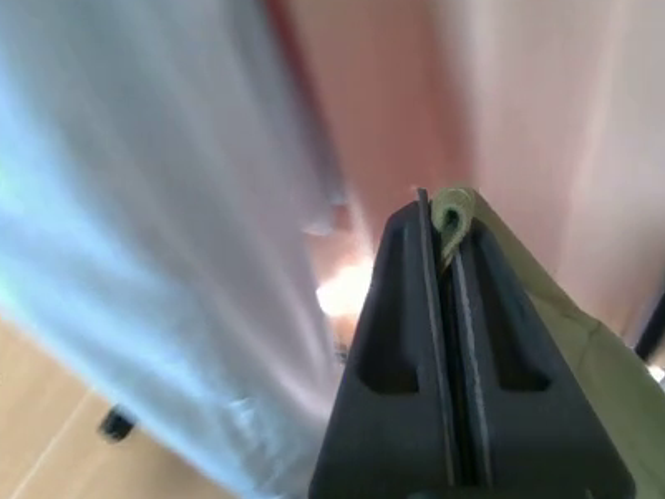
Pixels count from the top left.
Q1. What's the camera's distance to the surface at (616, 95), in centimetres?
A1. ~42.4 centimetres

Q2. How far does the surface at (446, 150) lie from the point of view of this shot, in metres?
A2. ~0.563 metres

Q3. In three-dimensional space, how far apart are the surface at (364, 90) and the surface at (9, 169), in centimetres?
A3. ~35.6 centimetres

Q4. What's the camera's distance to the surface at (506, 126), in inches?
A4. ~19.8 inches

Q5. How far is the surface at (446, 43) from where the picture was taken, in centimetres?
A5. ~46.0 centimetres

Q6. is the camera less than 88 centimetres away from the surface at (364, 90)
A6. Yes

